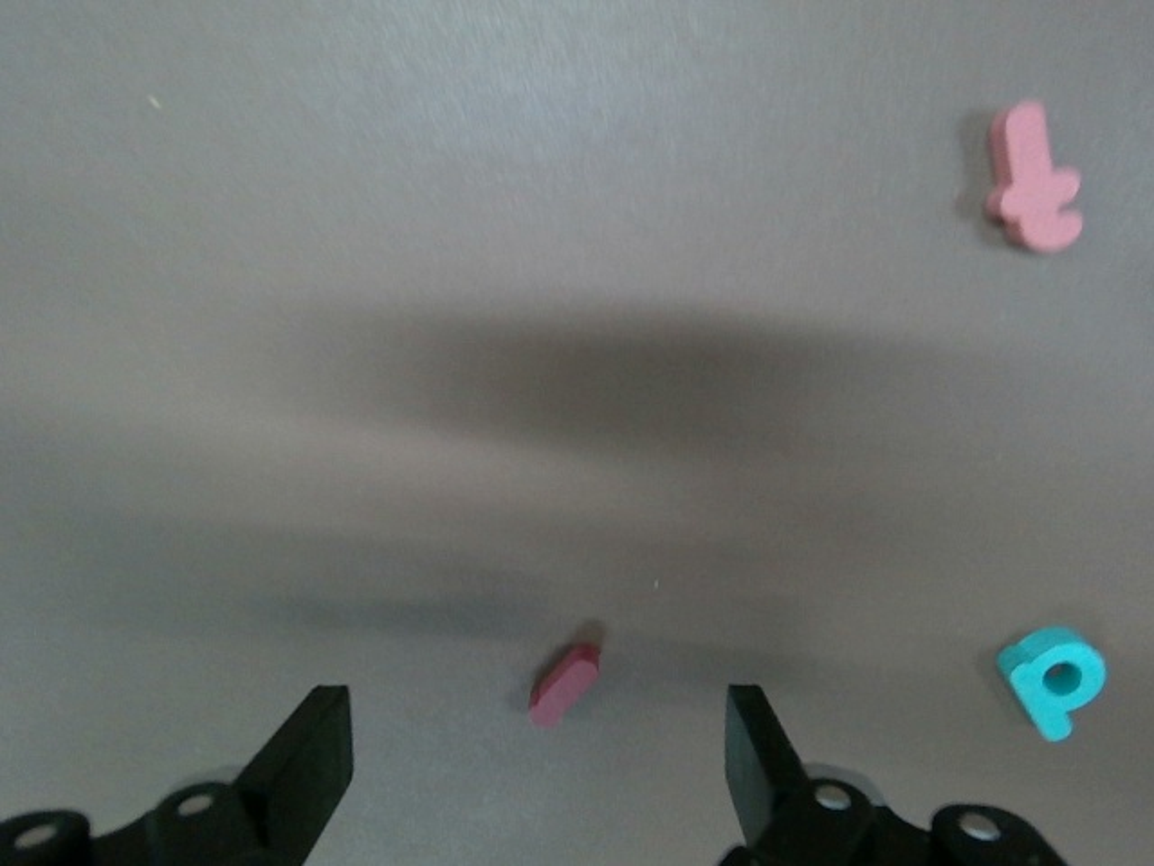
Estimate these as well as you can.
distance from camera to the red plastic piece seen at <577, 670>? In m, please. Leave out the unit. 0.20
